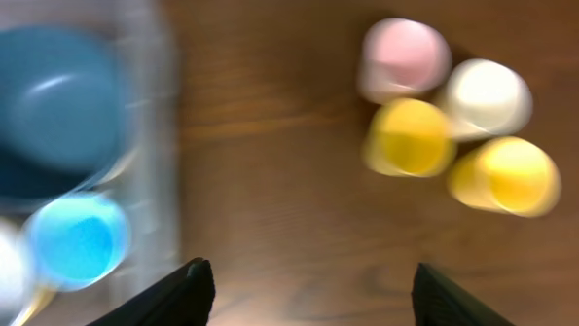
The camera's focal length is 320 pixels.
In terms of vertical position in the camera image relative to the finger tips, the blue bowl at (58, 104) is further up.
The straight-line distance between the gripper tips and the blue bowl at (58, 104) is 39.1 centimeters.
